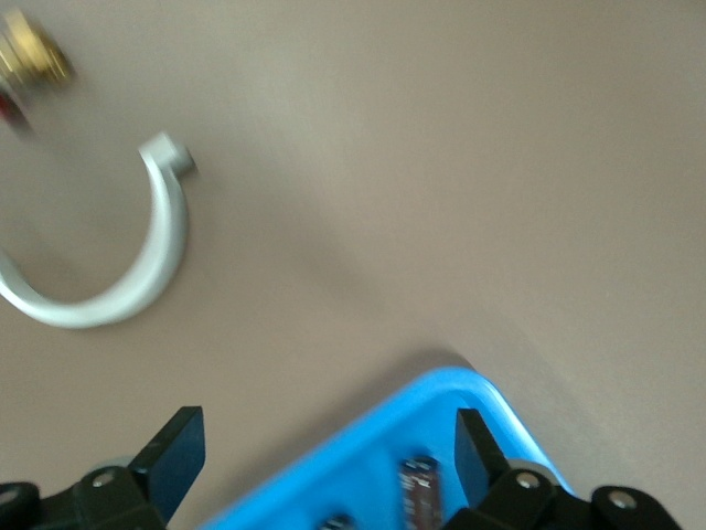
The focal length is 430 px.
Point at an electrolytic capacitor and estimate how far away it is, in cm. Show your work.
Pixel: (417, 472)
Edges: (404, 494), (439, 492)
Size in pixels = √((439 - 404)² + (494 - 492)²) = 35 px
Physical size ≈ 2.4 cm
Distance = focal length × physical size / size in pixels = 430 × 2.4 / 35 = 29.5 cm
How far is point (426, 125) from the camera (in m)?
0.320
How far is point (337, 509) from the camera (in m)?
0.314
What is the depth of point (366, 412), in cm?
31.9
